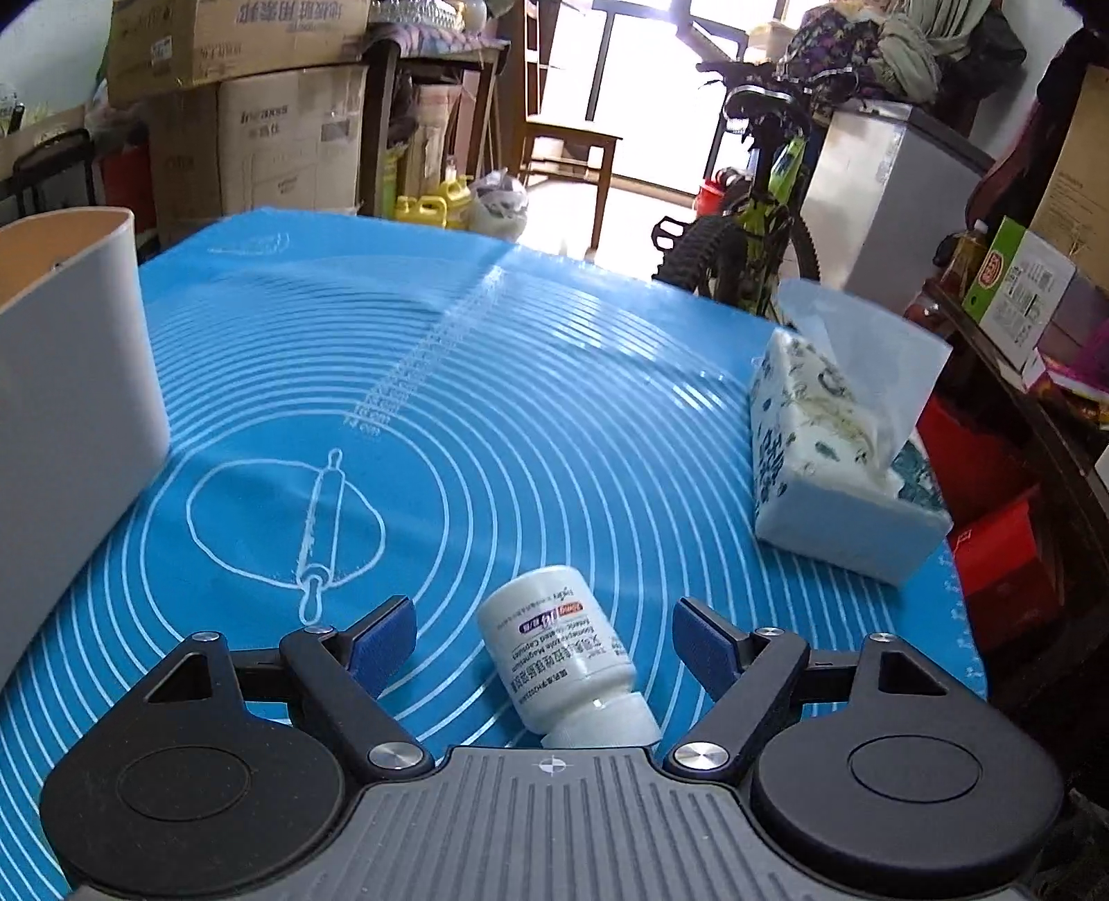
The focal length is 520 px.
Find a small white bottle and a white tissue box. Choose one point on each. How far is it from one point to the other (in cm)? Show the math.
Small white bottle: pixel (563, 665), depth ≈ 13.4 cm
White tissue box: pixel (822, 498), depth ≈ 19.5 cm
Gap in the image plane ≈ 11.7 cm
Depth gap = 19.5 − 13.4 = 6.1 cm
Distance = √(gap in the image plane² + depth gap²) = √(11.7² + 6.1²) = 13.2 cm
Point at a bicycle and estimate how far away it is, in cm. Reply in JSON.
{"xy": [702, 264], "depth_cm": 47.9}
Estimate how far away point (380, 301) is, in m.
0.33
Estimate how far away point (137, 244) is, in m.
0.70
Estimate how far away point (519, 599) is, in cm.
14.4
